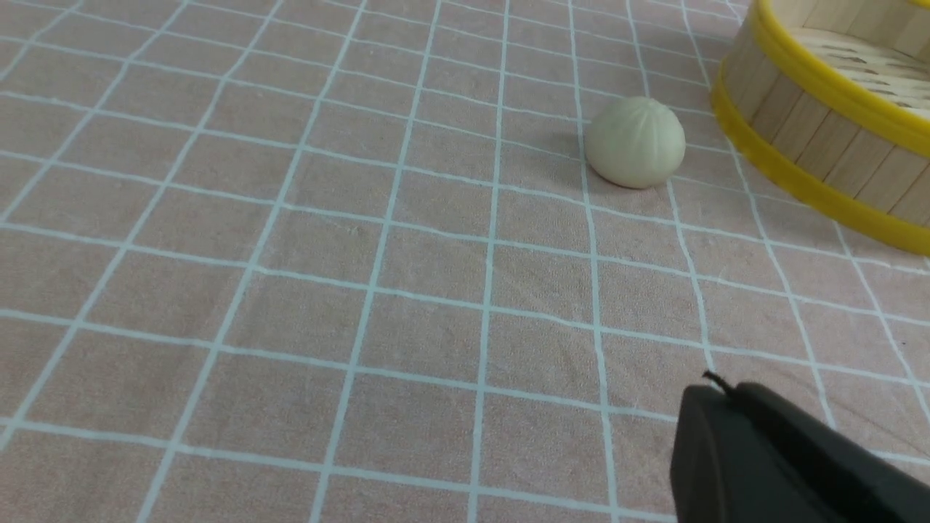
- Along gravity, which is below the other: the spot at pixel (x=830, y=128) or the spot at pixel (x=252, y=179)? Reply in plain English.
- The spot at pixel (x=252, y=179) is lower.
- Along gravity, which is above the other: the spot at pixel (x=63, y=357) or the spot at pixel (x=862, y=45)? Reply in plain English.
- The spot at pixel (x=862, y=45) is higher.
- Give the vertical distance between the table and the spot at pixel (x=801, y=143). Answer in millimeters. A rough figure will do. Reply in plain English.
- It's 26 mm up.
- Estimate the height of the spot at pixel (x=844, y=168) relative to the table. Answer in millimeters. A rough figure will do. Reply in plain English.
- It's 27 mm up.
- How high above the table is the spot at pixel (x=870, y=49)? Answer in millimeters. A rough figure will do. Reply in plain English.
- It's 26 mm up.
